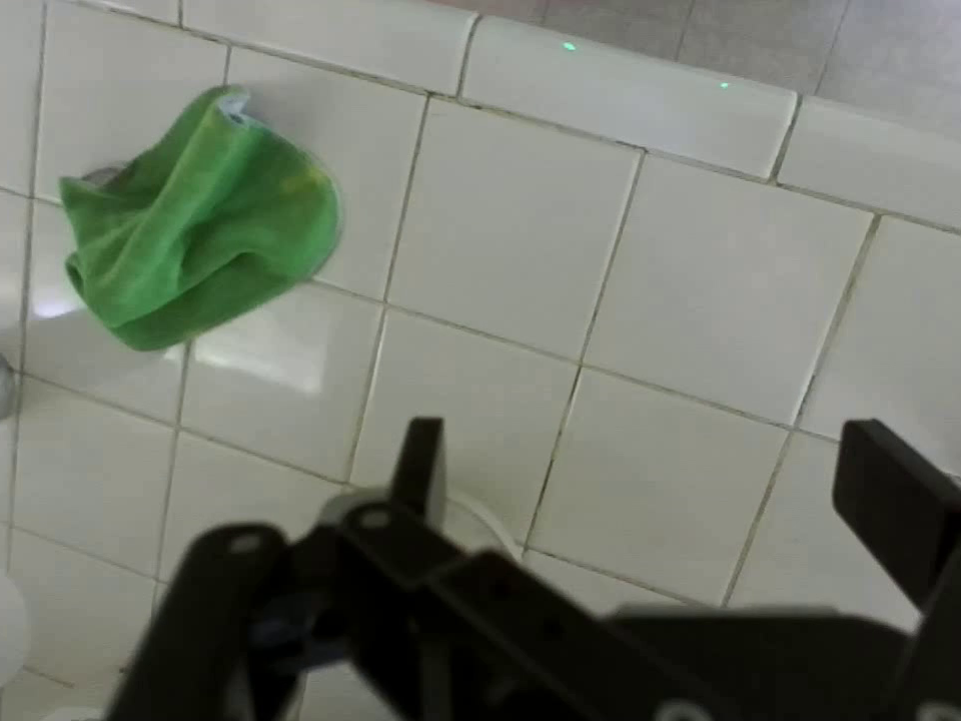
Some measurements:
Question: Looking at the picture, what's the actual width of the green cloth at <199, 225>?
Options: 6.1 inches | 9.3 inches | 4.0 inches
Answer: 4.0 inches

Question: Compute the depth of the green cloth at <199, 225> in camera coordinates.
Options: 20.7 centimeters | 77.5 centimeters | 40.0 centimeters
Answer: 40.0 centimeters

